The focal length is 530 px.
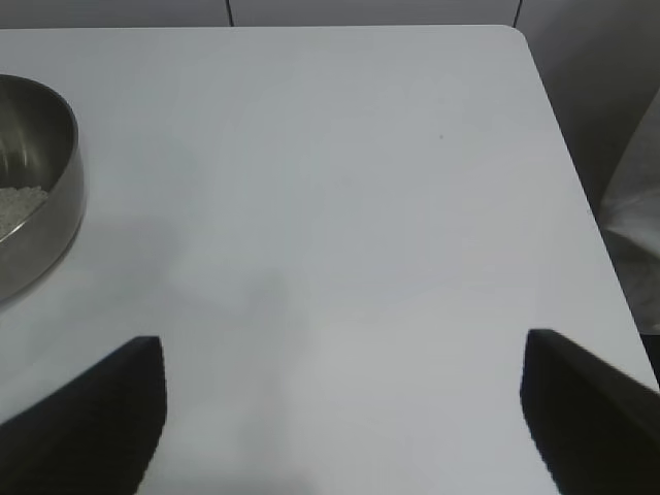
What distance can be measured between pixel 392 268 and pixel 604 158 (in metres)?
0.61

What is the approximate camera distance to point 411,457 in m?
0.30

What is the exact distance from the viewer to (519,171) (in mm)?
472

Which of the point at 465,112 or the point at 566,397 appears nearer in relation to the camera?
the point at 566,397

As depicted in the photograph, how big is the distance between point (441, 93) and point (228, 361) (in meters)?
0.36

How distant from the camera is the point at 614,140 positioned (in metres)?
0.82

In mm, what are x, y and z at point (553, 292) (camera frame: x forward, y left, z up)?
(384, -158, -41)

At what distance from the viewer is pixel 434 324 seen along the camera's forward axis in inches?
14.26

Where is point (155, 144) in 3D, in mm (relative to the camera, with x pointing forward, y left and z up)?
(482, 162, 83)

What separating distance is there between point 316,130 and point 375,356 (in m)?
0.24

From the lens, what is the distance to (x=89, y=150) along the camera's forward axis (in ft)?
1.55

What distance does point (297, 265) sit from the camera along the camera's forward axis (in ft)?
1.29

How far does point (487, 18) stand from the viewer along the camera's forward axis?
2.248 ft

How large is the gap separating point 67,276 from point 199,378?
0.13 metres

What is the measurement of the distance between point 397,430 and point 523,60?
1.516 feet

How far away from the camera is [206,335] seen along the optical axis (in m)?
0.35

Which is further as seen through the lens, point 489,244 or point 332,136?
point 332,136

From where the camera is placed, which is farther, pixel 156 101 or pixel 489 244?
pixel 156 101

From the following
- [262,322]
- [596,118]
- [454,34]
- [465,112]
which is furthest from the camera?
[596,118]

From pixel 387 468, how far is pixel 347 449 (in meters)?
0.03

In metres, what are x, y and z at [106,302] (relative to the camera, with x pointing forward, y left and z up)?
(0.366, 0.156, -0.046)

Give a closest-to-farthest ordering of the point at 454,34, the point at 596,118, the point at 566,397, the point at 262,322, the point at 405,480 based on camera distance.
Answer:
1. the point at 566,397
2. the point at 405,480
3. the point at 262,322
4. the point at 454,34
5. the point at 596,118

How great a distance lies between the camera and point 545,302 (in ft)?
1.24
